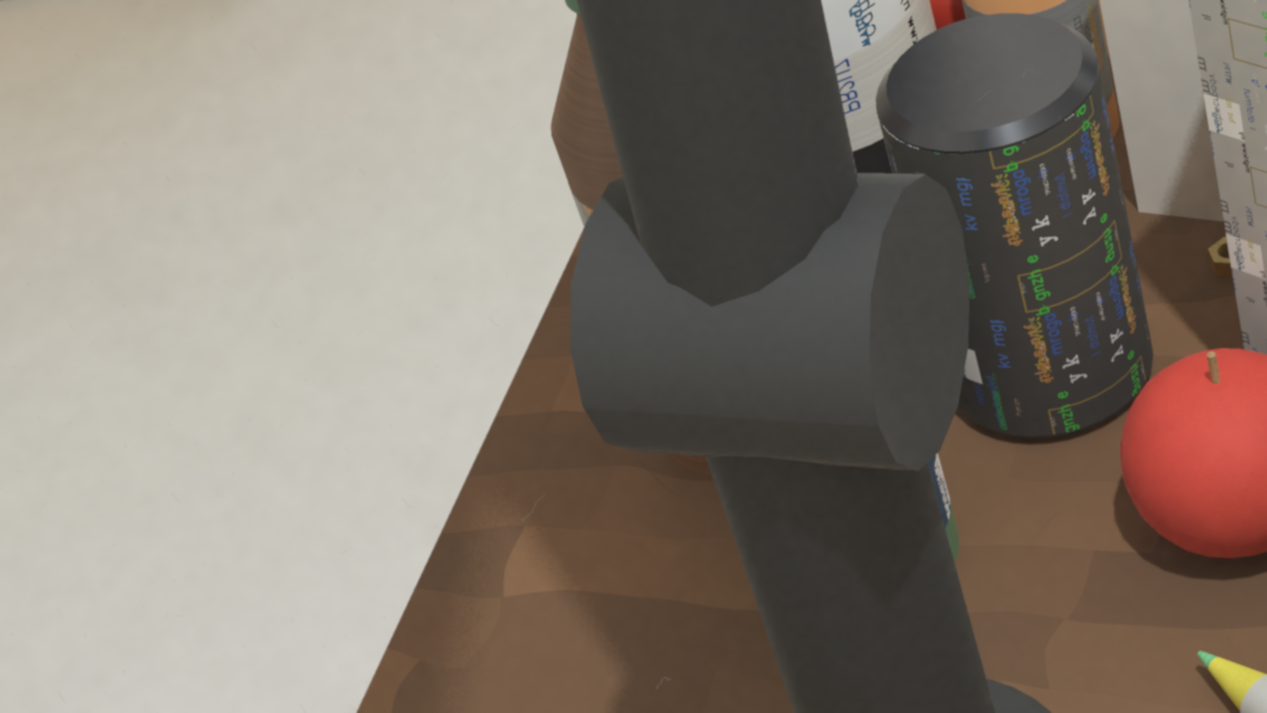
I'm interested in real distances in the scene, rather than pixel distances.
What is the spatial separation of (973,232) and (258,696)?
1094 millimetres

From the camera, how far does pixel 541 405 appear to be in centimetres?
89.2

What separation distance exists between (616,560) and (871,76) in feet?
0.614

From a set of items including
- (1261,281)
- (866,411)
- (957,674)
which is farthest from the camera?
(1261,281)

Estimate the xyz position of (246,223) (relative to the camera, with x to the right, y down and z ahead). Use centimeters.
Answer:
(-32.9, -11.4, 219.9)

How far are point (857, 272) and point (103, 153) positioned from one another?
1898 mm

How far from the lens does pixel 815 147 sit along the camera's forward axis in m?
0.532

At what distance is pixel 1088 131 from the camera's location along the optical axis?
0.747 m

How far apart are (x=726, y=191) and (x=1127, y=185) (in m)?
0.398

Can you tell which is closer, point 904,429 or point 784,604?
point 904,429

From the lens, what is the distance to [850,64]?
0.865 metres

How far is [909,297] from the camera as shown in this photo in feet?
1.810

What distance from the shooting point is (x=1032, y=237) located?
2.480 ft

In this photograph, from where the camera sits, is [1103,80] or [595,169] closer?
[595,169]

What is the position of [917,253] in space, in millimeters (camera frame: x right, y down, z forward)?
(61, -22, 555)

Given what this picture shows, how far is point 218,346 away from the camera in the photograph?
2076 mm

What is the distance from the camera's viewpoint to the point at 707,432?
1.843 feet

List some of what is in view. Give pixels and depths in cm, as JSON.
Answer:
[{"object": "can", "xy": [1027, 217], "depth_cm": 75.1}]
